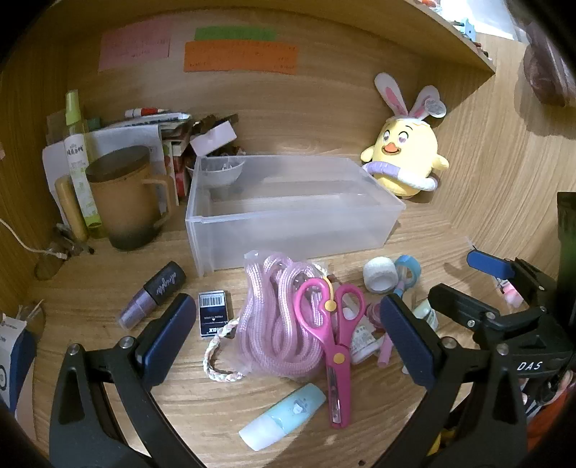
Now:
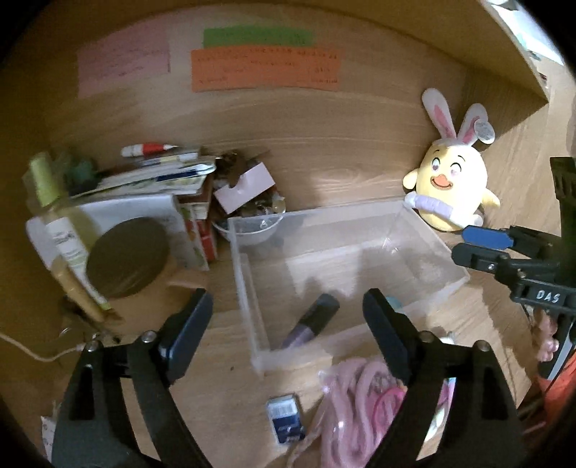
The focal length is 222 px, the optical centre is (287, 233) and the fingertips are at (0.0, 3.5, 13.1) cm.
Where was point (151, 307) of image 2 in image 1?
[127, 198]
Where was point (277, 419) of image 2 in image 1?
[204, 308]
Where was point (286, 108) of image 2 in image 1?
[253, 87]
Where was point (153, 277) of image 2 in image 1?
[134, 169]
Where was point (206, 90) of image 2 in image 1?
[194, 71]
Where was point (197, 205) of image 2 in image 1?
[175, 143]
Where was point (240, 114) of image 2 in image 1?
[217, 90]
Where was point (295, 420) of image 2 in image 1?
[222, 312]
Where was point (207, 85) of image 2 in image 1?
[195, 67]
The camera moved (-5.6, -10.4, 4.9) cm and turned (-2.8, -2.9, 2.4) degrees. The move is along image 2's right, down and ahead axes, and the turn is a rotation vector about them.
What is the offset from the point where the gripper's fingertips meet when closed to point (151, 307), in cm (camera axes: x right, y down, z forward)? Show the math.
In image 1: (127, 198)
Lens distortion: too large to triangulate
Depth ≈ 15.3 cm
Right of the camera ≈ -11.5 cm
Down from the camera ≈ 6.2 cm
Offset = (right, down, depth) - fingertips = (-11.5, 6.2, 15.3) - (0.0, 3.5, 13.1) = (-11.5, 2.7, 2.2) cm
If I closed now, would that point be between the fingertips? no
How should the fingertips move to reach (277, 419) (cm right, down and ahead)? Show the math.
In image 1: (204, 308)
Lens distortion: too large to triangulate
Depth ≈ 14.9 cm
Right of the camera ≈ -1.0 cm
Down from the camera ≈ 17.0 cm
Offset = (right, down, depth) - fingertips = (-1.0, 17.0, 14.9) - (0.0, 3.5, 13.1) = (-1.0, 13.5, 1.8) cm
If I closed now, would that point be between the fingertips? no
